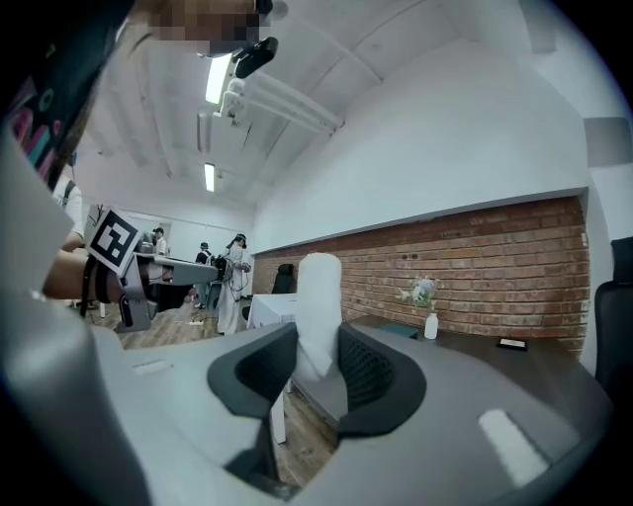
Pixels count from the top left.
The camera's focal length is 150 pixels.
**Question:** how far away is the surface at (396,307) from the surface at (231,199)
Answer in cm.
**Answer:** 490.7 cm.

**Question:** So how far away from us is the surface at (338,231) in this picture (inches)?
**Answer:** 49.6 in.

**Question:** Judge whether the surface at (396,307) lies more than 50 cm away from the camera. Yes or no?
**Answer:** Yes.

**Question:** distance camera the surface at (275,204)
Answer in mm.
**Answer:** 2901 mm.

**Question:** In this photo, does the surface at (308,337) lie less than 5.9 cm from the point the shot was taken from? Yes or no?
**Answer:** No.

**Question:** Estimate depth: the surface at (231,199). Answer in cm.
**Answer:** 408.9 cm.

